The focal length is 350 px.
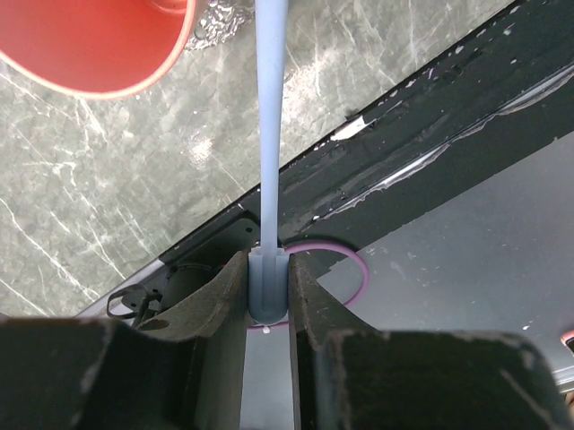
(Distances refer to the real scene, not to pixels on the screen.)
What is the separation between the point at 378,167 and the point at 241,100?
0.13 metres

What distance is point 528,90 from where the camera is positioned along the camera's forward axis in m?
0.26

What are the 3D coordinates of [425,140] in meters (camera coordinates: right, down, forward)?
(0.115, -0.064, 0.288)

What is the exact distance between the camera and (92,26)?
0.546ft

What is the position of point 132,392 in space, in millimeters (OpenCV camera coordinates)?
(-18, 21, 41)

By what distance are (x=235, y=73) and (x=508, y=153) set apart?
23.3cm

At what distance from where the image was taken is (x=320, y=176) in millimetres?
311

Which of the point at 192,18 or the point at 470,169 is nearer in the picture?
the point at 192,18

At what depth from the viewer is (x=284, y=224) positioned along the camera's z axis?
34.2 cm

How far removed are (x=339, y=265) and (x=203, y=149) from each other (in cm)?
18.3

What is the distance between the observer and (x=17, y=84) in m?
0.26

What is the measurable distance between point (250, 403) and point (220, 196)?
39.7 cm

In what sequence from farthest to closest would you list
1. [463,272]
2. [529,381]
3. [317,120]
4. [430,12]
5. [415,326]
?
[415,326] > [463,272] > [317,120] > [430,12] > [529,381]

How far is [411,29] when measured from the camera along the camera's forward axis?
0.24 metres

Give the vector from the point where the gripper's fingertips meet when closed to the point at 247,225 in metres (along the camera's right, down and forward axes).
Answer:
(-0.030, -0.010, 0.188)

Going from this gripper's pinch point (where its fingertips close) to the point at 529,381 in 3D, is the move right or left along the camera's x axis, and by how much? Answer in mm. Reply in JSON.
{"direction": "right", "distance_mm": 27}

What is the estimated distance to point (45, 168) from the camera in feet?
1.01

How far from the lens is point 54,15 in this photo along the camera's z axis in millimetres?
150

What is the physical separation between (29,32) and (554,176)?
378mm

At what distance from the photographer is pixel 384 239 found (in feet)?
1.15

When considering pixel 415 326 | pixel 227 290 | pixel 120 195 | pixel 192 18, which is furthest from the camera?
pixel 415 326

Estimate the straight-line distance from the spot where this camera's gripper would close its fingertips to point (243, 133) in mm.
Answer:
166

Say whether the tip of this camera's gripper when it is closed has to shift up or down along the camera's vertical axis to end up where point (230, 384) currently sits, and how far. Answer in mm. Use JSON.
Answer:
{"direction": "down", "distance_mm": 25}

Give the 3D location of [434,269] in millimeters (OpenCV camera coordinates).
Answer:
(159, 56, 375)

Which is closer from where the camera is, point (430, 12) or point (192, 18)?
point (192, 18)

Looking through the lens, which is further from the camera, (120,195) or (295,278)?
(120,195)

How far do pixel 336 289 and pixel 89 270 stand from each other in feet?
0.91
